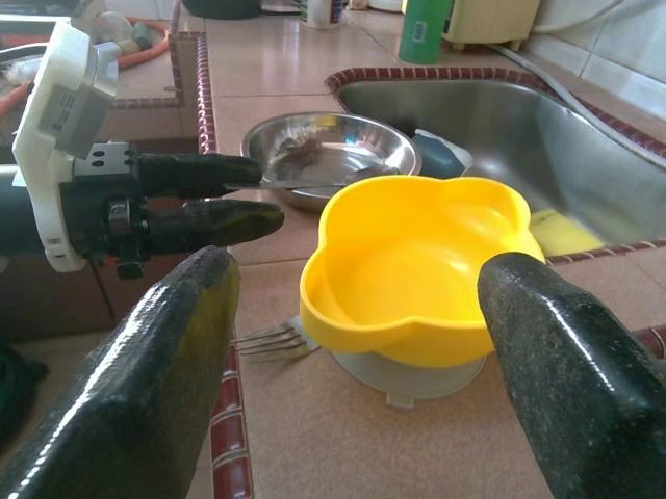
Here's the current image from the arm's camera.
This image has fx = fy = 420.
the depth at the spot at (651, 180), in centimetres?
It's roughly 46.5 cm from the lens.

Work out which of the spot at (385, 257) and the spot at (632, 155) is closer to the camera.
The spot at (385, 257) is nearer.

From where this photo was taken, how far away is the spot at (204, 115), in centimetres?
Looks like 45.0 cm.

In this picture, how far from the camera is the spot at (368, 296), in centimetres?
I'd say 22.1 cm.

Need depth of the spot at (314, 448) from the camera. (Unit: centimetres)
The depth is 18.4 cm.

Along the viewing direction, how far away is the spot at (245, 254), in centimetres?
I'd estimate 27.9 cm.

